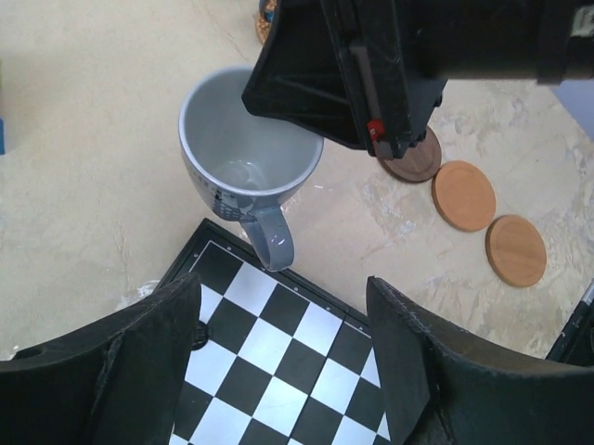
The spot at <221, 250> appears at a camera distance of 0.320 m.
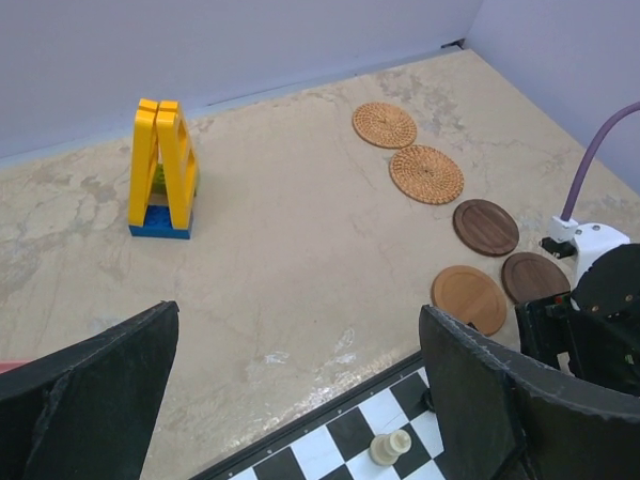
The spot at <621, 241> appears at a camera distance of 0.352 m.
